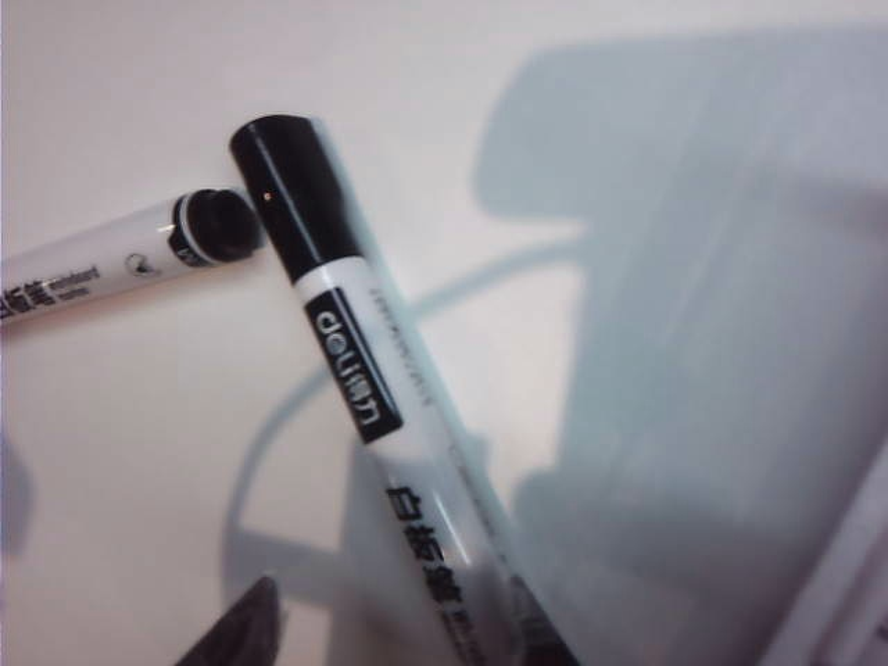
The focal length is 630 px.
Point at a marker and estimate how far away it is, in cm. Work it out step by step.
Pixel: (208, 228)
Edges: (115, 221), (134, 288)
Apparent span = sqrt((134 - 115)^2 + (288 - 221)^2) = 70 px
Real span: about 1.4 cm
Distance from the camera = focal length * real span / apparent span = 630 * 1.4 / 70 = 12.6 cm
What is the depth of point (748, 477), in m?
0.099
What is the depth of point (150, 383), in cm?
14.6
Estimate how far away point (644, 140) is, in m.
0.103
